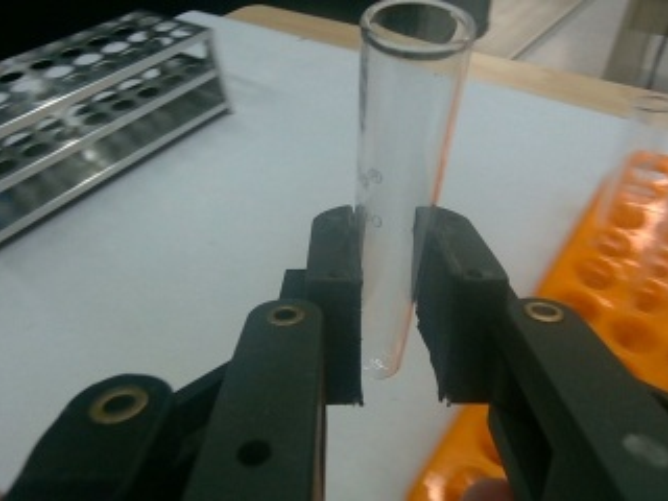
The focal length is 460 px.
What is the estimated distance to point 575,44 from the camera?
198.4 centimetres

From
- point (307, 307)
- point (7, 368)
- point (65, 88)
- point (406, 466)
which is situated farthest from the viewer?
point (65, 88)

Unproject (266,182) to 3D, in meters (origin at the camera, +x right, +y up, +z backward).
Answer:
(-0.050, 0.050, -0.340)

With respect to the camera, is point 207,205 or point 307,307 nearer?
point 307,307

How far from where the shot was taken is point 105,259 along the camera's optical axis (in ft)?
0.979

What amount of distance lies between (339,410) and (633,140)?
0.991ft

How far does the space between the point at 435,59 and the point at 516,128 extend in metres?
0.331

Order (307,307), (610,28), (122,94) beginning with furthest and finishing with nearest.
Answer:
(610,28), (122,94), (307,307)

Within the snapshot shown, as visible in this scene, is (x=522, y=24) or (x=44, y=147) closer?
(x=44, y=147)

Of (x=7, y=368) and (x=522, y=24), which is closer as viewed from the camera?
(x=7, y=368)

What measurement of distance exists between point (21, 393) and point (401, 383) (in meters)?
0.193

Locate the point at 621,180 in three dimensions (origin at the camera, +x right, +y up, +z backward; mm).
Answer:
(154, 37, -235)

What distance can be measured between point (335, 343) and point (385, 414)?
146 mm

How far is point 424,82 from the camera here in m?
0.066

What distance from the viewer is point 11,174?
0.301 metres

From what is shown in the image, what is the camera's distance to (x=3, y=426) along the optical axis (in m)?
0.225

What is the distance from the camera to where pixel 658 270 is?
0.192 meters

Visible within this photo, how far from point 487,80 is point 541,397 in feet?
1.520

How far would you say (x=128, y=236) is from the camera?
312 mm

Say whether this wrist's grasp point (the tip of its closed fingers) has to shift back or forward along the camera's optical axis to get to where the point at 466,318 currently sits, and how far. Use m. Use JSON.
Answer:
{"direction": "back", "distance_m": 0.034}

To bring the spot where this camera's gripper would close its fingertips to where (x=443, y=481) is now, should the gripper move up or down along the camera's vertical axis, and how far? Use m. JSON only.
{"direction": "down", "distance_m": 0.067}

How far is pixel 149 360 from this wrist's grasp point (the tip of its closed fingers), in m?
0.179

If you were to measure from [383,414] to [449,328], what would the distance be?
145mm

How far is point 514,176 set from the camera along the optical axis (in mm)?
319

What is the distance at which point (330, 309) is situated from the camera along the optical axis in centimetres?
7.8

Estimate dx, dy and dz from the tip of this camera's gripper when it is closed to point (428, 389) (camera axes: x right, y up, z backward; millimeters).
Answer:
(32, -60, -104)

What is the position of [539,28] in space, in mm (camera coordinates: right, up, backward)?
(991, 1071, -2128)
